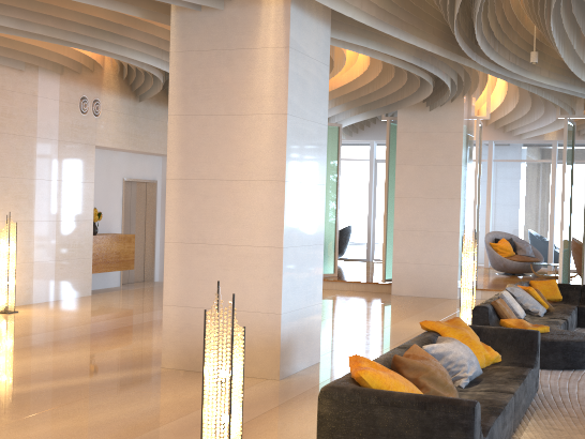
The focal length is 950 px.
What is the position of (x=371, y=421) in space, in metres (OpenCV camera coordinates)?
(0.44, 1.15, 5.42)

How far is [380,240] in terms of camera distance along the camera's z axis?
2635cm

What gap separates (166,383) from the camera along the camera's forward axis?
8.53 metres

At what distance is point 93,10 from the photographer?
10732 millimetres

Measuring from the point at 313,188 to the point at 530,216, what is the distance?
1645 centimetres

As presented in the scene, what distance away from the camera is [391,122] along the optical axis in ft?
61.6

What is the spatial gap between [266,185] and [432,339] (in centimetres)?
219

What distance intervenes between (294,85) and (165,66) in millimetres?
4714

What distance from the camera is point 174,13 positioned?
9289 mm

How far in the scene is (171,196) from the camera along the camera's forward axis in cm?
930

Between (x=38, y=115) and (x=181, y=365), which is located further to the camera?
(x=38, y=115)

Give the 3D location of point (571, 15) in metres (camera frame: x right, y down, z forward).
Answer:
(3.11, -2.28, 10.88)

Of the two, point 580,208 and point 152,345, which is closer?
point 152,345

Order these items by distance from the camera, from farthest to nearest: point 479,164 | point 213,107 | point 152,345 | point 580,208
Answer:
point 580,208
point 479,164
point 152,345
point 213,107

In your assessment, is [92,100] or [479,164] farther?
[479,164]

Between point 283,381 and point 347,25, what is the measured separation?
13.5ft

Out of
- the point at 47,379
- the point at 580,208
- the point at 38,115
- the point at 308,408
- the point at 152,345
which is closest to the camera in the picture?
the point at 308,408

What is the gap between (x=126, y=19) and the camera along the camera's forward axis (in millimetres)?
11313

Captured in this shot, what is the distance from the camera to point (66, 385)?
27.0 ft

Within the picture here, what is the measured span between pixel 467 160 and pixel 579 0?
8.33m

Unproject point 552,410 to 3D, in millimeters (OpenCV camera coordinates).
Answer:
(2140, 1582, 8007)

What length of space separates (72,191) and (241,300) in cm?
736

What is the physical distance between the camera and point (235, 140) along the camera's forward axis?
908 centimetres
